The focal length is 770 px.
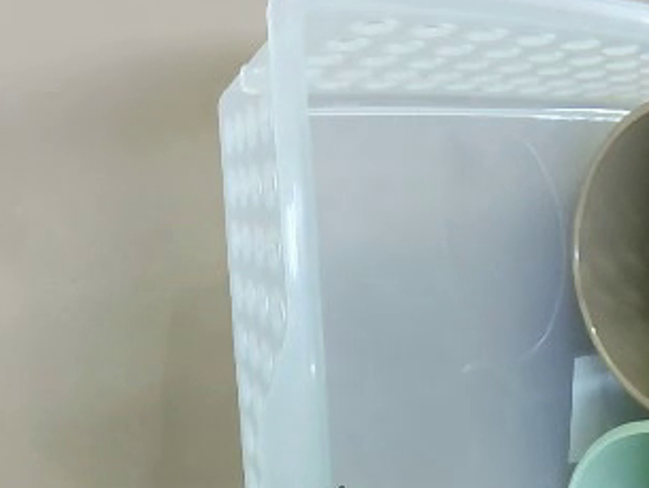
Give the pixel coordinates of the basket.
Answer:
(277, 459)

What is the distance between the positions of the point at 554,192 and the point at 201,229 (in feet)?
0.379

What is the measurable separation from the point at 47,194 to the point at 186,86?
0.171ft

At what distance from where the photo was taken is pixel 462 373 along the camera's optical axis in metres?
0.247

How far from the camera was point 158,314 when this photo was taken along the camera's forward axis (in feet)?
0.753

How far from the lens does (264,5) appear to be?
0.229 meters

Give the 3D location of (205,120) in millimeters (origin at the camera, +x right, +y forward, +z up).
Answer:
(-35, 228, 37)

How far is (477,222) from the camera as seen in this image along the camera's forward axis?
9.60 inches

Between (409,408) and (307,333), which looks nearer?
(307,333)

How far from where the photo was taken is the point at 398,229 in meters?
0.238

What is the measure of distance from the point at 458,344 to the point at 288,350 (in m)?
0.130

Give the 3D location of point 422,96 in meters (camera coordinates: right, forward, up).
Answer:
(0.029, 0.228, 0.044)

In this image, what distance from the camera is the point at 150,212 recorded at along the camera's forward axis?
0.227m

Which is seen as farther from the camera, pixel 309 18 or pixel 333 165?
pixel 333 165

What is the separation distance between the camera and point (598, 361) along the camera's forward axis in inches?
10.12

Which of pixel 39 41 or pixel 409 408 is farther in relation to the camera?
pixel 409 408

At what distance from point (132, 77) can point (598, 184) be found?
142 millimetres

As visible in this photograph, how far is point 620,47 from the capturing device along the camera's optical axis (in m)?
0.171
